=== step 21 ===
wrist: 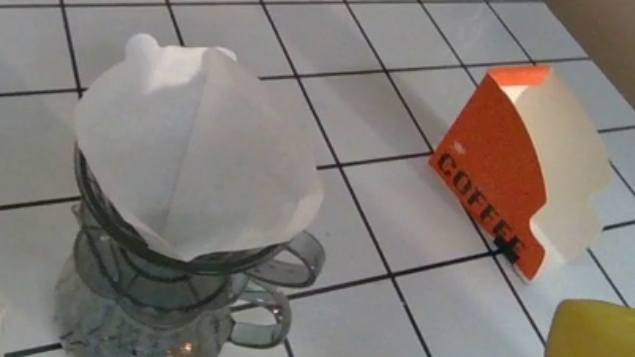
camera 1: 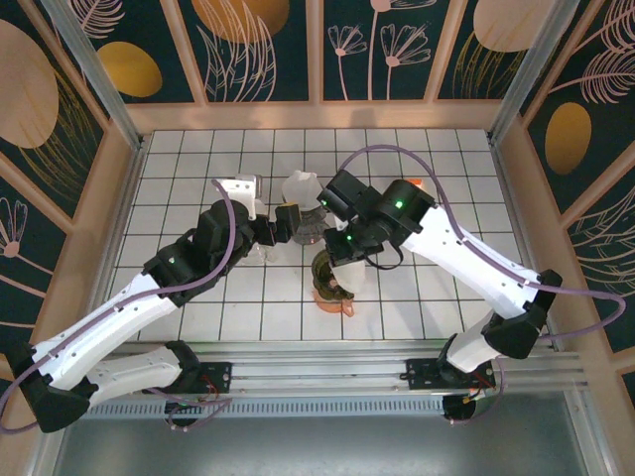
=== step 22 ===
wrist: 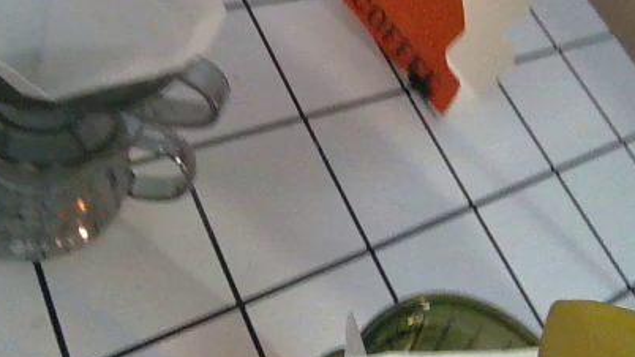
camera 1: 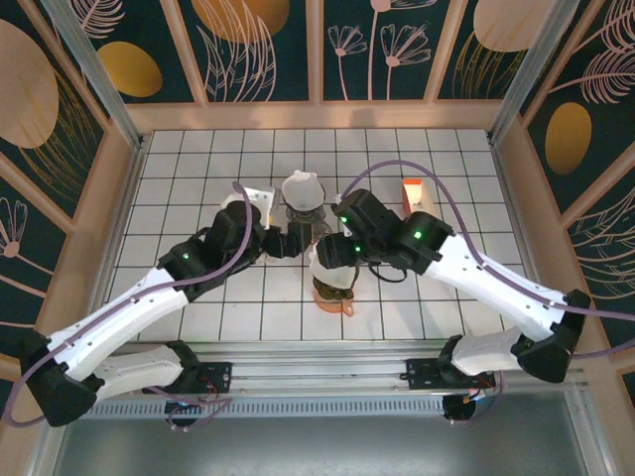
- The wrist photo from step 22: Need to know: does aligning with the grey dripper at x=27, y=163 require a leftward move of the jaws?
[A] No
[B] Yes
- B
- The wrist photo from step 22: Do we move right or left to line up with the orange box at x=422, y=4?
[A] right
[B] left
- A
